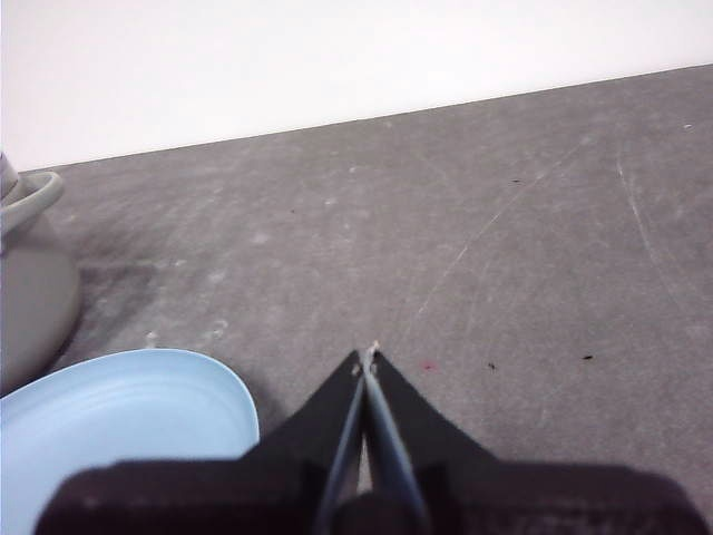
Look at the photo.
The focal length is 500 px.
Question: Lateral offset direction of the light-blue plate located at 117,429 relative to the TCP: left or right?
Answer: Left

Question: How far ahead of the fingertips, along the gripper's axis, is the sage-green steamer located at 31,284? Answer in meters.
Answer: About 0.189 m

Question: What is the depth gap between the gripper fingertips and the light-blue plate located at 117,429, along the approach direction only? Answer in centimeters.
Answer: About 12.5 cm

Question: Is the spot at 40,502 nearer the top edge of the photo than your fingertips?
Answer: No

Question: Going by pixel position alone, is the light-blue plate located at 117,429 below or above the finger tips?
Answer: Below

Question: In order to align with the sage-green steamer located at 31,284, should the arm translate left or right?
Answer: Left

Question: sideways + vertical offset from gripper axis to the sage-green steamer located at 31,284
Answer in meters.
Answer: 0.218 m to the left, then 0.059 m down

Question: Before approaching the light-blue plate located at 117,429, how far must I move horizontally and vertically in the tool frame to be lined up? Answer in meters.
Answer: 0.144 m to the left, then 0.123 m down

